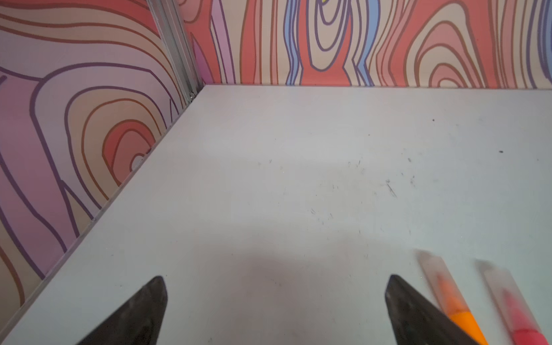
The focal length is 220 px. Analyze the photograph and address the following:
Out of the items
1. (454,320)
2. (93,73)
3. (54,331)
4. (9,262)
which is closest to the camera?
(454,320)

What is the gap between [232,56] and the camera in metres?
0.421

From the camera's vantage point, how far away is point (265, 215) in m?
0.228

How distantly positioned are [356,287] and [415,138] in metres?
0.199

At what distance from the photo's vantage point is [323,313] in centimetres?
16.9

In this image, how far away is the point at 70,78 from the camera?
25.8cm

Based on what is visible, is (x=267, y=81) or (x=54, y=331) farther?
(x=267, y=81)

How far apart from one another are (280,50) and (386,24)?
176 millimetres

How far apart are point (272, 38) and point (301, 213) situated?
30.9 centimetres

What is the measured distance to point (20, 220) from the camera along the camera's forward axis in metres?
0.228

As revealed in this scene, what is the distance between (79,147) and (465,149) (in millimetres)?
472

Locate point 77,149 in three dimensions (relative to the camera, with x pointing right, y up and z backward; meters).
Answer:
(-0.246, 0.026, -0.274)

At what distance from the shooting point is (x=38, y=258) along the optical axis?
24.6 cm

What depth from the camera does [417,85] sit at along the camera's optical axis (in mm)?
398

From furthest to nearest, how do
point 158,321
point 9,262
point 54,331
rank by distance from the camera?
1. point 9,262
2. point 54,331
3. point 158,321

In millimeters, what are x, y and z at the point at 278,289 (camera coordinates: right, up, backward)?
(2, -87, -182)

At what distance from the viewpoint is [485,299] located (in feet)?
0.543

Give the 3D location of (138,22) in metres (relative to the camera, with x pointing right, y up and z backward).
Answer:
(-0.216, 0.220, -0.340)

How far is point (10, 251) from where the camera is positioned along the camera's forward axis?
225 mm

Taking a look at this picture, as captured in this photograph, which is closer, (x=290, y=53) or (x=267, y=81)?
(x=290, y=53)

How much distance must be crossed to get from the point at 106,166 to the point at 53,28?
0.523 ft

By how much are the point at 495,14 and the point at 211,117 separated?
17.45 inches

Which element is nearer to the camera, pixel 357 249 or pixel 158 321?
pixel 158 321
